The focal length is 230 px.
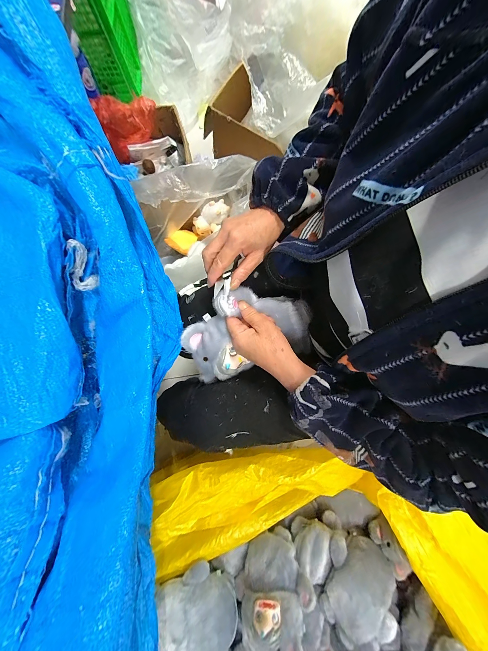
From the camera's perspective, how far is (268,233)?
0.295m

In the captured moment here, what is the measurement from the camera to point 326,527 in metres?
0.567

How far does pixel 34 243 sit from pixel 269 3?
74.3 cm

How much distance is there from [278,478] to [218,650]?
1.281 ft

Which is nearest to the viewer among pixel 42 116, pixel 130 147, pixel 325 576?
pixel 42 116

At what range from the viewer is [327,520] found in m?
0.585

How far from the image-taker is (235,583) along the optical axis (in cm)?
53.4

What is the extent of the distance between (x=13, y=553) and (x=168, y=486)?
323mm

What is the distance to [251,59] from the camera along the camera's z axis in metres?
0.477

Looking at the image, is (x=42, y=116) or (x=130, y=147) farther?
(x=130, y=147)

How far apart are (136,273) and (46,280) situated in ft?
0.262

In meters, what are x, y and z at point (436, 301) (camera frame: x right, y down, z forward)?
(0.139, -0.018, 0.165)

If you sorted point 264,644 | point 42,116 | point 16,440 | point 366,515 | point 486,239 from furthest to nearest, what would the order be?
point 366,515 > point 264,644 > point 42,116 > point 16,440 > point 486,239

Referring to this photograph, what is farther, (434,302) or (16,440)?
(16,440)

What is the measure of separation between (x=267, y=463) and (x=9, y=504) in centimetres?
40.4

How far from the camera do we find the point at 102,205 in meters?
0.240

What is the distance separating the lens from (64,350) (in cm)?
23.0

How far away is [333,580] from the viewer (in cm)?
51.5

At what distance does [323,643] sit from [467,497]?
59.1 cm

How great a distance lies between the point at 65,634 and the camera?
0.177 meters

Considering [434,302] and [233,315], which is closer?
[434,302]

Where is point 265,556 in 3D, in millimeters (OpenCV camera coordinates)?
(51, 544, 535)

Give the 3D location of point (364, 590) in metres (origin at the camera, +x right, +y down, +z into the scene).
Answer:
(0.271, 0.596, 0.512)
